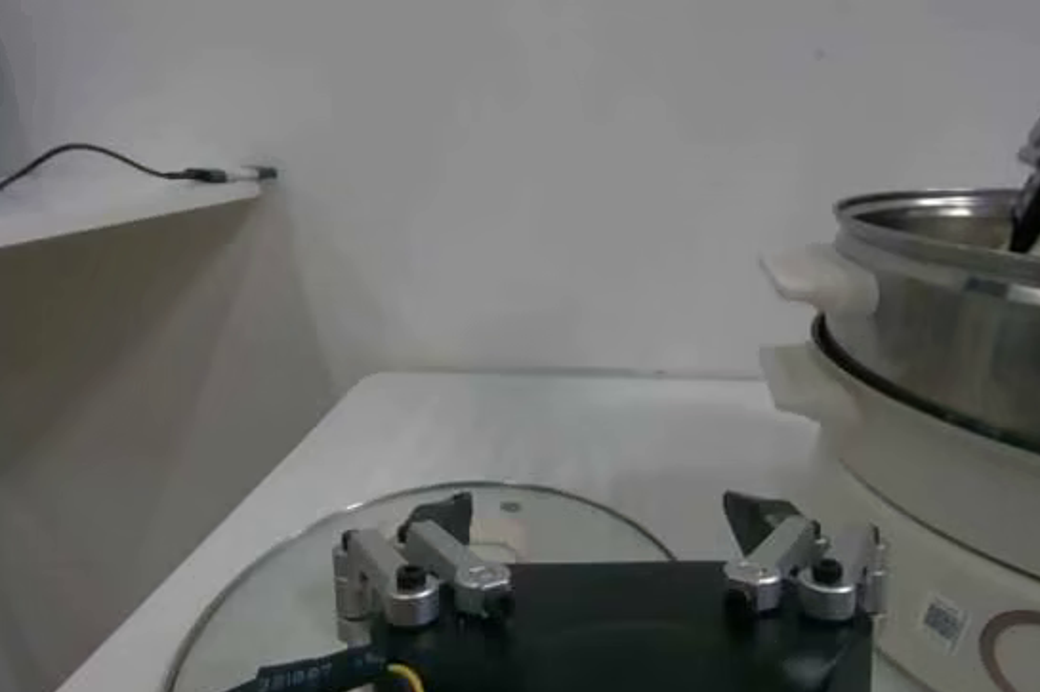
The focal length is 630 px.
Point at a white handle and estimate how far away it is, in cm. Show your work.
Pixel: (817, 279)
Edges: (769, 279), (874, 279)
Apparent size = 874 - 769 = 105 px
Real size: about 4.7 cm
Depth = focal length * real size / apparent size = 630 * 4.7 / 105 = 28.2 cm
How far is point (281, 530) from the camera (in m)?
0.445
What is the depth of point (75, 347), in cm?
75.9
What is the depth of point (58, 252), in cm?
71.4
